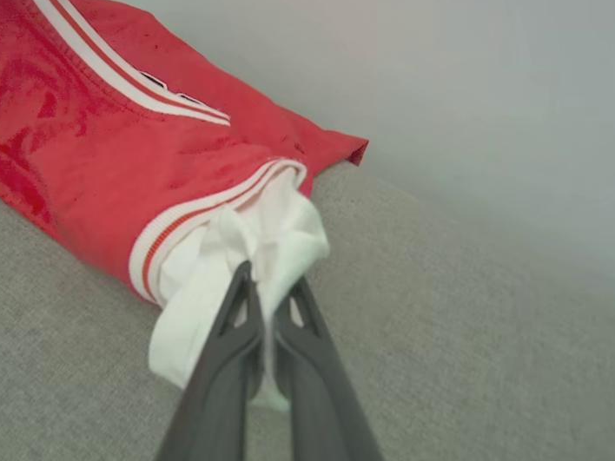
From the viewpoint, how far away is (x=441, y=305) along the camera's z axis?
24.4cm

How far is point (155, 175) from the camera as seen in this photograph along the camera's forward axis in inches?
6.92

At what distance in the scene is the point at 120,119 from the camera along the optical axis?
211mm

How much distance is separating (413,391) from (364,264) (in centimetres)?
7.4

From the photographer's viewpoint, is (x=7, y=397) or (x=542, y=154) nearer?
(x=7, y=397)

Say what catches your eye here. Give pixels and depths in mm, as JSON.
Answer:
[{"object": "pale wall", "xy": [578, 71], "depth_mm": 364}]

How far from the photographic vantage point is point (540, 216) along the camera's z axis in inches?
17.83

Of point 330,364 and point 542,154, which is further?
point 542,154

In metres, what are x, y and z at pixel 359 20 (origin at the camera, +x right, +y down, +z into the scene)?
(0.048, -0.200, 0.417)

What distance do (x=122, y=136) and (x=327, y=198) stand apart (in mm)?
132

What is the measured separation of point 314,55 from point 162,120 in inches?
11.46

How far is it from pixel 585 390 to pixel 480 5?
0.300 m

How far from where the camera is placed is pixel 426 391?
0.673 ft

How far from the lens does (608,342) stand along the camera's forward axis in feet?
0.872

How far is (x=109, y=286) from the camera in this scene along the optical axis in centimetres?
19.2

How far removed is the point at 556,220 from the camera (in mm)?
448

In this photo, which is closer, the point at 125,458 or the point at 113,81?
the point at 125,458

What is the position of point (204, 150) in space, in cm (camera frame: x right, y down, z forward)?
(-4.7, -3.7, 19.3)
